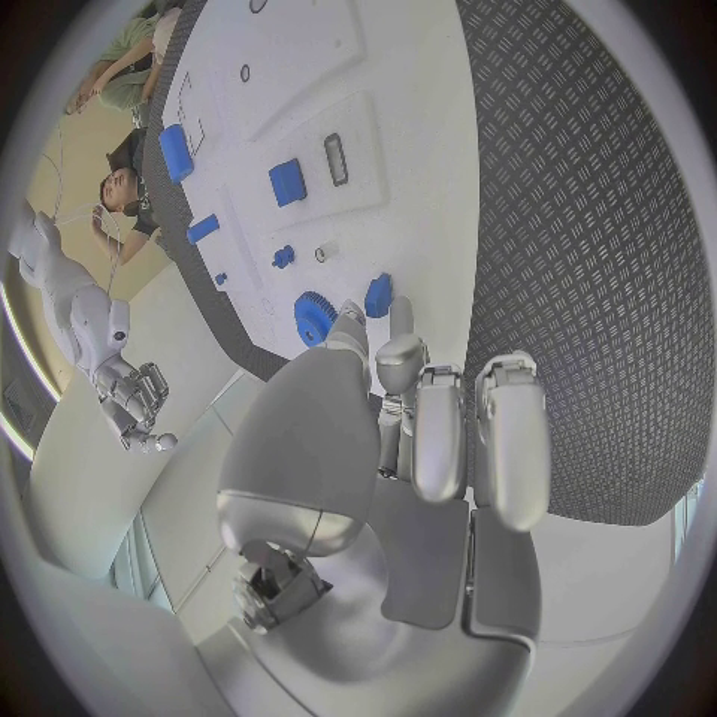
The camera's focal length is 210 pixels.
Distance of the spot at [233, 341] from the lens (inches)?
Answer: About 17.2 inches from the camera.
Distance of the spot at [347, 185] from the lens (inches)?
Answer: About 4.0 inches from the camera.
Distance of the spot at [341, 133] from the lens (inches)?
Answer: About 3.4 inches from the camera.
